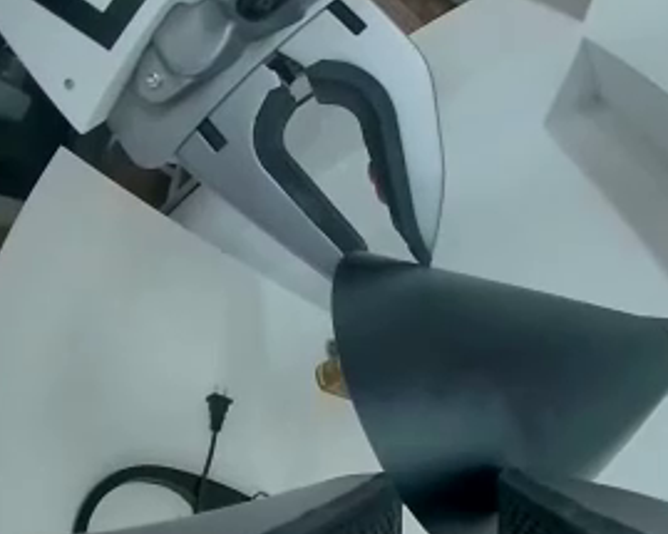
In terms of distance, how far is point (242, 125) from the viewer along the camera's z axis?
13.9 centimetres

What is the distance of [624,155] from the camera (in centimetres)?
58.1

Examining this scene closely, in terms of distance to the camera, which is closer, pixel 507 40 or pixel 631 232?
pixel 631 232

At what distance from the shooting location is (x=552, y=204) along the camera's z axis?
25.11 inches

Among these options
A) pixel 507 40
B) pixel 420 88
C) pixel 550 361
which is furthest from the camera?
pixel 507 40

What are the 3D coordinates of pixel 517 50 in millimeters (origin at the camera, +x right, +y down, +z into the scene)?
(342, -449, 640)

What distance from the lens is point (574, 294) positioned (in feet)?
1.75

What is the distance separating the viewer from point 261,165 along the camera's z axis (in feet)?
0.47

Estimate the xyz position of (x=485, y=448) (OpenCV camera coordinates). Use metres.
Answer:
(0.046, 0.059, 0.105)

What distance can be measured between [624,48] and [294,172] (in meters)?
0.74

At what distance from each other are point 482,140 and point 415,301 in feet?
2.51

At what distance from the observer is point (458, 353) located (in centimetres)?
11.6

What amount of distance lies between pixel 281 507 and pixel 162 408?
351 mm

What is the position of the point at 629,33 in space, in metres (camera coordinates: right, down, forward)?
(0.536, -0.482, 0.516)

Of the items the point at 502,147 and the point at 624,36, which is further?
the point at 502,147

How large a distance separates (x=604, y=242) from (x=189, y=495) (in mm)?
693

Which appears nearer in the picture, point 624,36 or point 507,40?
point 624,36

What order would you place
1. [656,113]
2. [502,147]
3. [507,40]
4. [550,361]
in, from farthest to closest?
1. [502,147]
2. [507,40]
3. [656,113]
4. [550,361]

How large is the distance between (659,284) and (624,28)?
0.53m

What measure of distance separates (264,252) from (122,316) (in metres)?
0.52

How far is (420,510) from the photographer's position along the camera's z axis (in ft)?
0.34

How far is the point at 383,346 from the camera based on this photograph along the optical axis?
0.12 m

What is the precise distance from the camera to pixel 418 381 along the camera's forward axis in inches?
4.52
